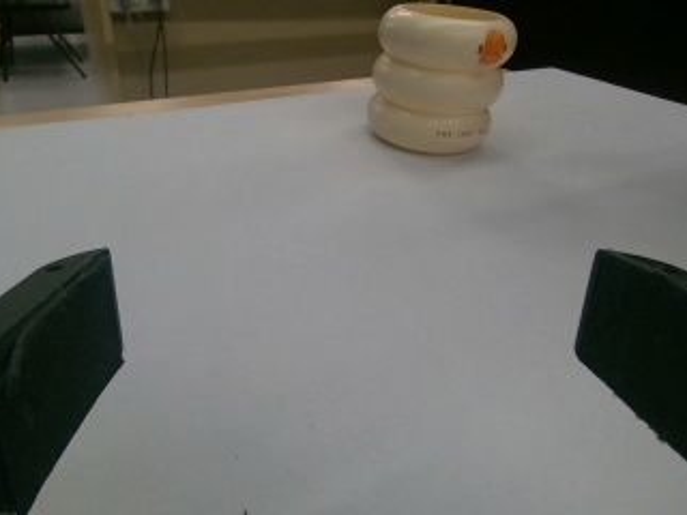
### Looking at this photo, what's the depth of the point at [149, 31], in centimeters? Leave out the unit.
135.2

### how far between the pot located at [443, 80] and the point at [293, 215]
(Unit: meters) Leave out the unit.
0.160

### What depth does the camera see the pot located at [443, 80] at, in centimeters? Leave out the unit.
34.7

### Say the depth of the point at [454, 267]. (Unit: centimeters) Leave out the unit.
25.7

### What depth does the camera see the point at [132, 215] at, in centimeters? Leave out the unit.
26.2

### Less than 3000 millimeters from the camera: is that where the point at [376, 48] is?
yes

